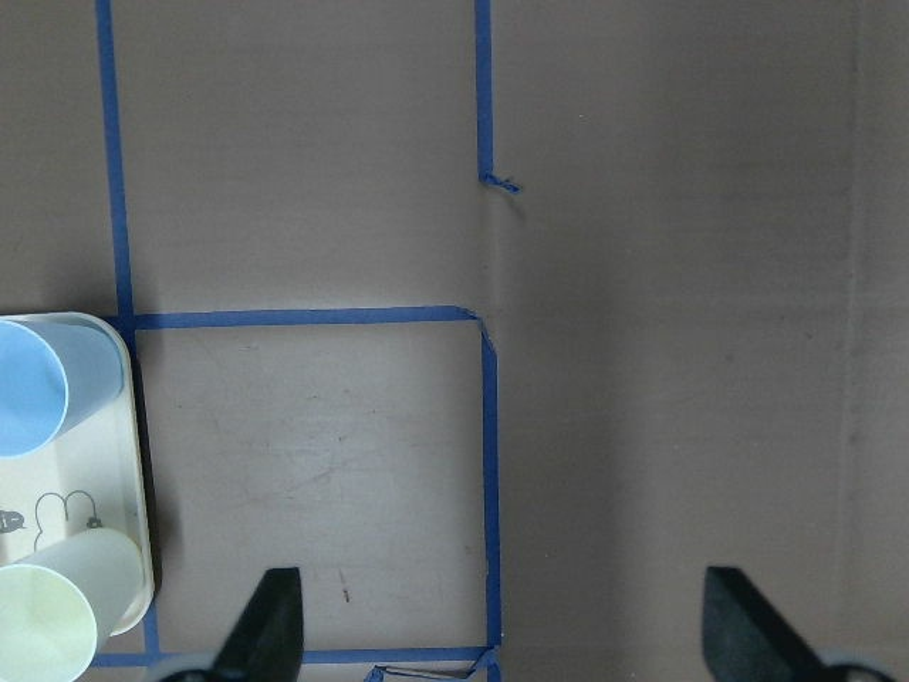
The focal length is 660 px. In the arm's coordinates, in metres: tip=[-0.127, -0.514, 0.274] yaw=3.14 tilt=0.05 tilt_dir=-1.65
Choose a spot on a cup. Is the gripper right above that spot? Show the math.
Cup: at (61, 370)
Where the gripper would land: (478, 403)
Gap right in the image ≈ -0.230 m
Gap up in the image ≈ 0.036 m
Image right, in the arm's axes = (cos(yaw), sin(yaw)) = (cos(3.14), sin(3.14)) = (-1.000, 0.002)
Image up, in the arm's axes = (-sin(yaw), cos(yaw)) = (-0.002, -1.000)
Move = gap right × image right + gap up × image up = -0.230 × (-1.000, 0.002) + 0.036 × (-0.002, -1.000) = (0.230, -0.036) m
Target = tip + move = (-0.127, -0.514) + (0.230, -0.036) = (0.103, -0.550) m
Distance to move = √(0.230² + (-0.036)²) = 0.233 m
Lined up (within 0.02 m)? 0.233 ≥ 0.02, so no
